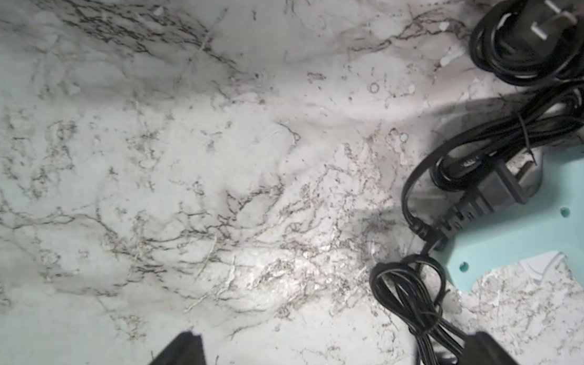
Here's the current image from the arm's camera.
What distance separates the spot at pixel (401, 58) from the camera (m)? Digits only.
0.174

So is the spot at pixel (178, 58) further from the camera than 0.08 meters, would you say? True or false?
true

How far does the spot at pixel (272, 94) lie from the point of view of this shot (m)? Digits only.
0.178

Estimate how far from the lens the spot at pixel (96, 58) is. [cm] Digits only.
17.2

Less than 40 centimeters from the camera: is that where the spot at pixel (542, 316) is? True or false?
true

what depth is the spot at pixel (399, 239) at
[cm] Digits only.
20.1

